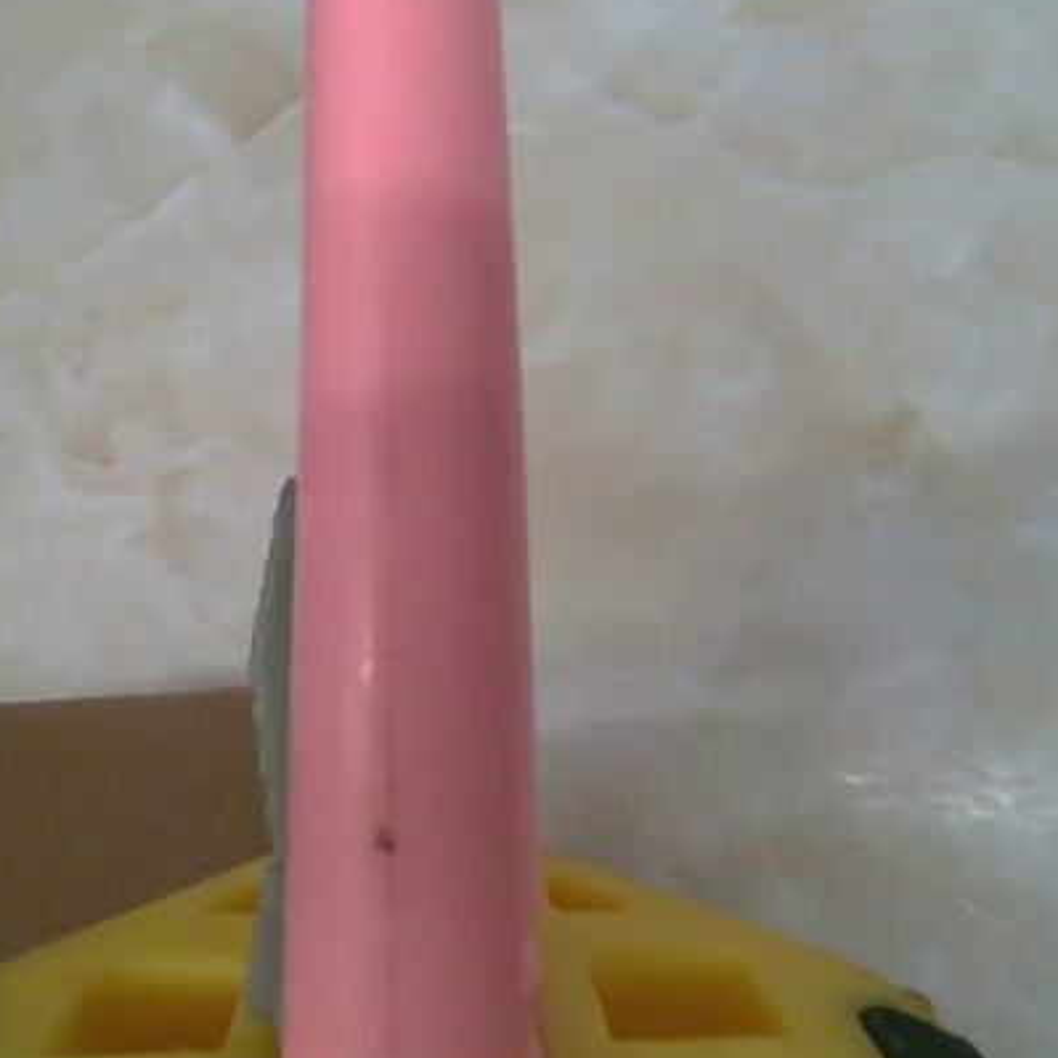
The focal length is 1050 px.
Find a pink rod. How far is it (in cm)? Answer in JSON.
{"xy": [409, 1000], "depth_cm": 4.9}
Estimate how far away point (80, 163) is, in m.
0.235
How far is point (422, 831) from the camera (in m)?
0.051
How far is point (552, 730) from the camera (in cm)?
18.4
